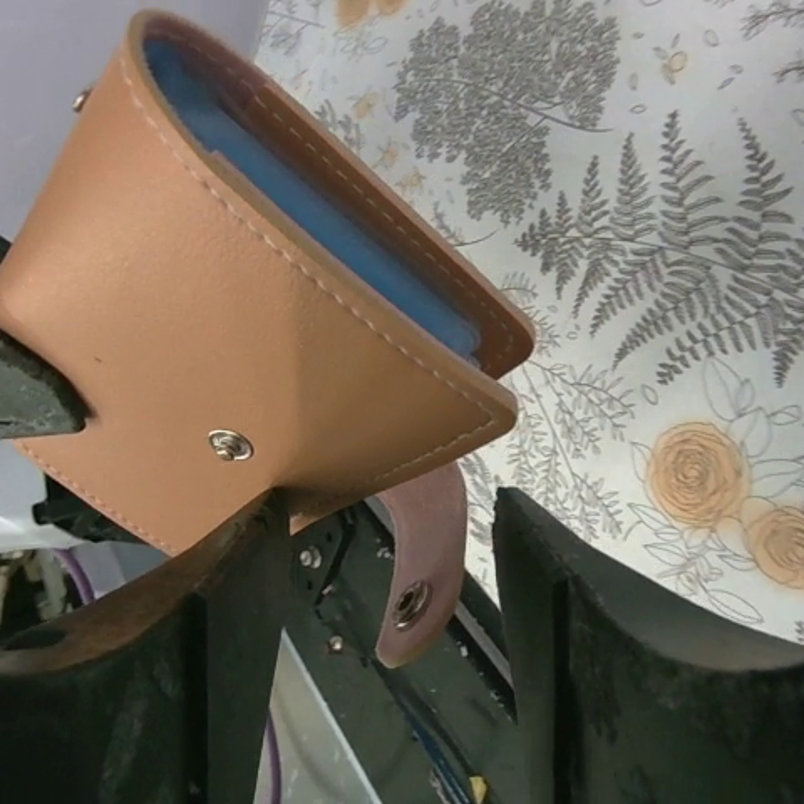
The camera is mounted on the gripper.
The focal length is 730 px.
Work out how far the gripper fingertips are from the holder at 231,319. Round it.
6 cm

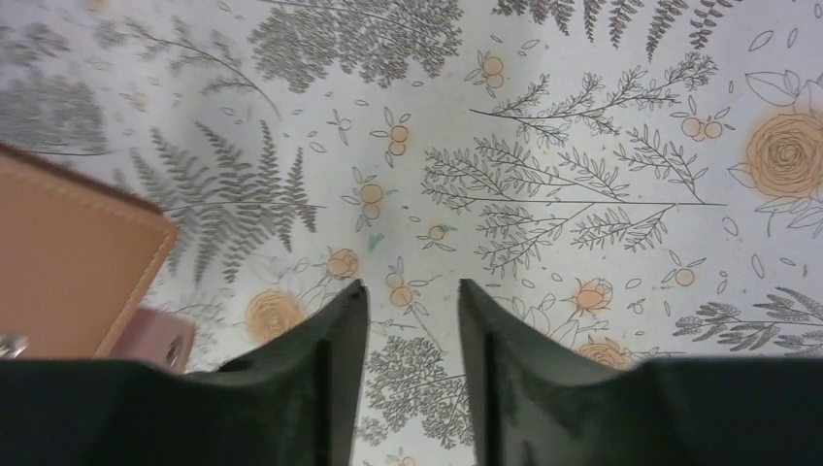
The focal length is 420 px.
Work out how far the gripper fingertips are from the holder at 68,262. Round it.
10 cm

